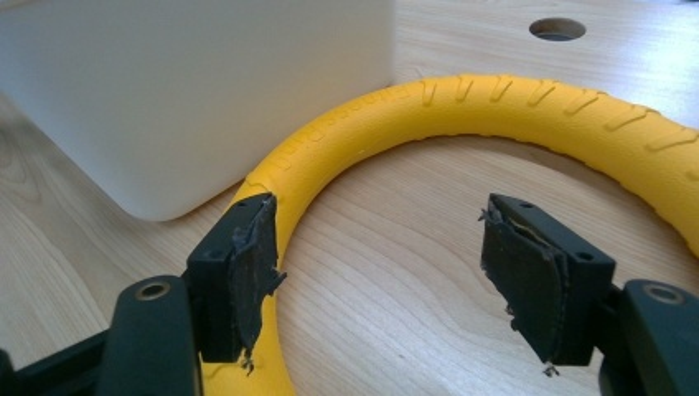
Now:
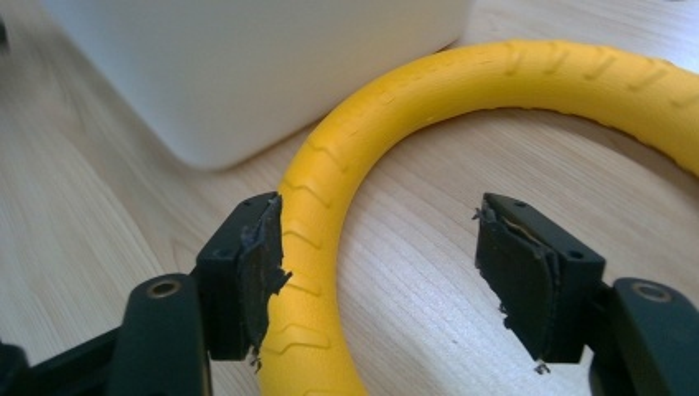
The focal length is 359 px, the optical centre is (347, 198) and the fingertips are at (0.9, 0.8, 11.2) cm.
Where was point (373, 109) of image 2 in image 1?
[305, 147]
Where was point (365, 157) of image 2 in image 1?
[301, 190]
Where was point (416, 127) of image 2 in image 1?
[352, 162]
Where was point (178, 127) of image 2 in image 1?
[122, 179]
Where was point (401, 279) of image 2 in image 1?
[345, 302]
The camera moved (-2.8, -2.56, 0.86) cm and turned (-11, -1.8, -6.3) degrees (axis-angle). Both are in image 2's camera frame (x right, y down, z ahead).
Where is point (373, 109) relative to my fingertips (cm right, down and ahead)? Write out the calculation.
Match in image 1: (305, 147)
Lens distortion: small
Without the rotation = (305, 147) rotated by (11, 1.8, 6.3) degrees = (325, 70)
Shift in x = 325 - 373 = -48 px
Pixels from centre = 325 - 347 = -22 px
Depth = (focal length × move right - pixels from centre × move ahead) / shift = (359 × (-2.8) - (-22) × 0.86) / (-48) = (-1005.2 - (-18.92)) / (-48) = -986.28 / (-48) = 20.5 cm
Right of the camera = (x - centre x) × depth / focal length = (373 - 347) × 20.5 / 359 = 1.5 cm
Down from the camera = (y - centre y) × depth / focal length = (109 - 198) × 20.5 / 359 = -5.1 cm
Offset = (right, down, depth) - fingertips = (1.5, -5.1, 20.5) - (0.9, 0.8, 11.2) = (0.6, -5.9, 9.3) cm
Between the fingers? no
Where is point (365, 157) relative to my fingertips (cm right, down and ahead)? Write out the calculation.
Match in image 1: (301, 190)
Lens distortion: small
Without the rotation = (301, 190) rotated by (11, 1.8, 6.3) degrees = (316, 116)
Shift in x = 316 - 365 = -49 px
Pixels from centre = 316 - 347 = -31 px
Depth = (focal length × move right - pixels from centre × move ahead) / shift = (359 × (-2.8) - (-31) × 0.86) / (-49) = (-1005.2 - (-26.66)) / (-49) = -978.54 / (-49) = 20.0 cm
Right of the camera = (x - centre x) × depth / focal length = (365 - 347) × 20.0 / 359 = 1.0 cm
Down from the camera = (y - centre y) × depth / focal length = (157 - 198) × 20.0 / 359 = -2.3 cm
Offset = (right, down, depth) - fingertips = (1.0, -2.3, 20.0) - (0.9, 0.8, 11.2) = (0.1, -3.1, 8.8) cm
Between the fingers? no
